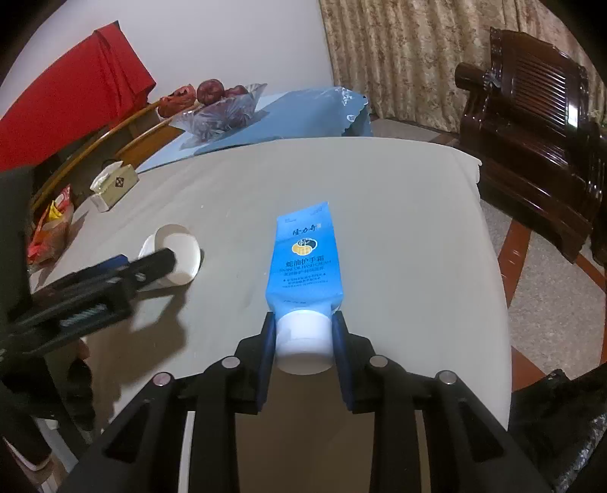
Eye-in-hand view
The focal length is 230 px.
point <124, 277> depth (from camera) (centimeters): 9
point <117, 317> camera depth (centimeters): 8
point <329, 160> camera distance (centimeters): 26
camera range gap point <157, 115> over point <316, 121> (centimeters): 63
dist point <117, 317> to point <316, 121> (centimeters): 52
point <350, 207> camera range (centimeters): 20
